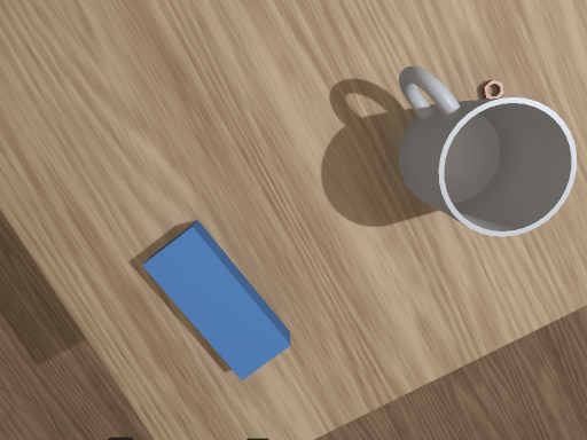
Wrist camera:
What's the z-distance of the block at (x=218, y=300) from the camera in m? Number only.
0.374
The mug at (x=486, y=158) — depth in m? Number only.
0.379
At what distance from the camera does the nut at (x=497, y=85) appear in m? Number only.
0.368
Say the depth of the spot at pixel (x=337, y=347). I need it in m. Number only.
0.410
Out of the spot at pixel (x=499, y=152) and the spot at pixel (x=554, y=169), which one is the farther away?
spot at pixel (x=499, y=152)
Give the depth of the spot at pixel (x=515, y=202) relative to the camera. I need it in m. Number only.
0.330
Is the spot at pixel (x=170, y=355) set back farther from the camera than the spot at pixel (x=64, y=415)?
no
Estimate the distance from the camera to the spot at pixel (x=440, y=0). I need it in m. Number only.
0.360
